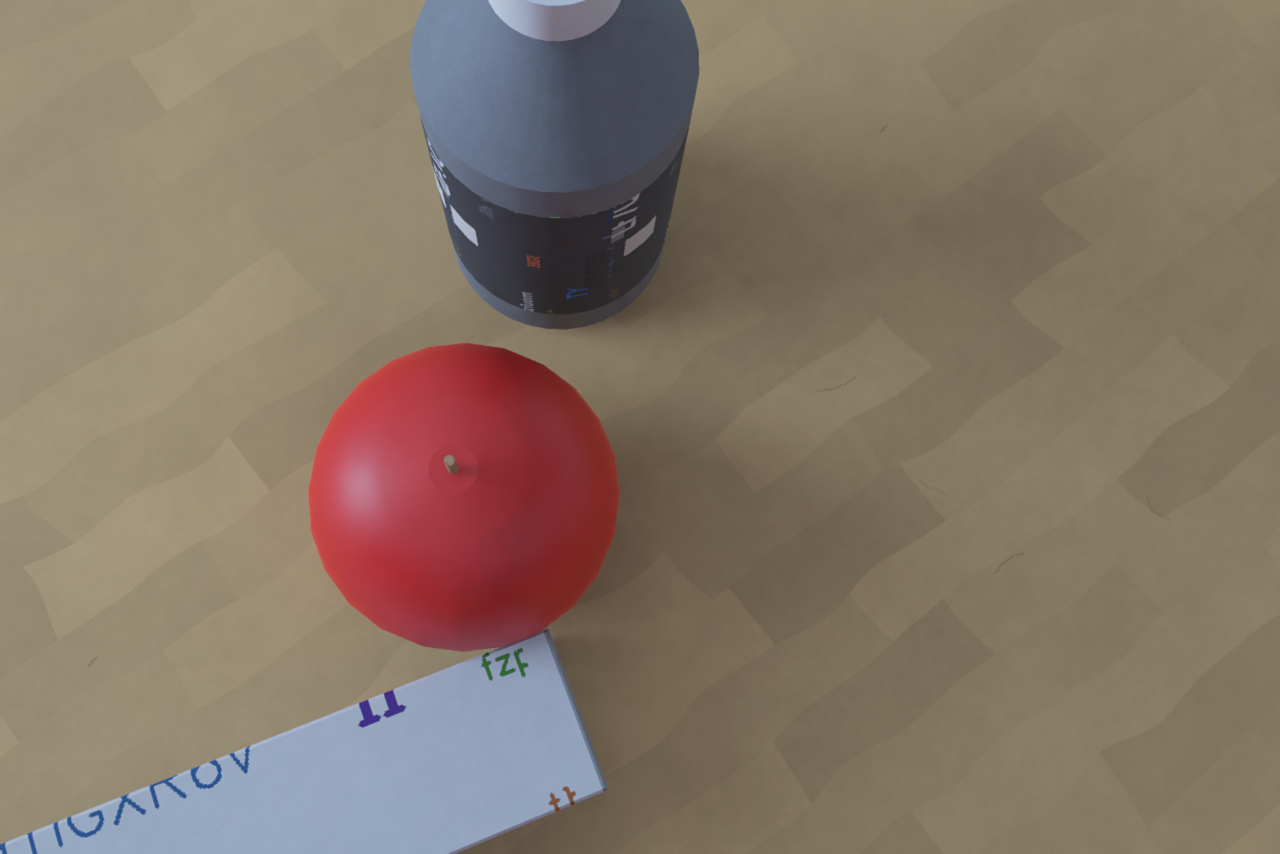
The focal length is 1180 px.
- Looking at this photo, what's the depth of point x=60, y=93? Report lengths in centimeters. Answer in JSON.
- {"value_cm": 38.4}
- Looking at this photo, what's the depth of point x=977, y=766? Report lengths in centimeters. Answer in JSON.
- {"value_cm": 35.2}
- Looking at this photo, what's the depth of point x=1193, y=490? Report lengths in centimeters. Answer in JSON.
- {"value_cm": 37.5}
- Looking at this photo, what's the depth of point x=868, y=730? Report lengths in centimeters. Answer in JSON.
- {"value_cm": 35.2}
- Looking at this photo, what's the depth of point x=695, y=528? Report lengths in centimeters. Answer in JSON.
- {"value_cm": 36.3}
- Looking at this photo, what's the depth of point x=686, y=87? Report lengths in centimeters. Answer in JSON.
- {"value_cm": 27.9}
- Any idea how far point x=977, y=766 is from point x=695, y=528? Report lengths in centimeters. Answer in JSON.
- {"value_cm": 10.9}
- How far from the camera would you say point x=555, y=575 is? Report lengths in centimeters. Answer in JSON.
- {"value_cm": 29.6}
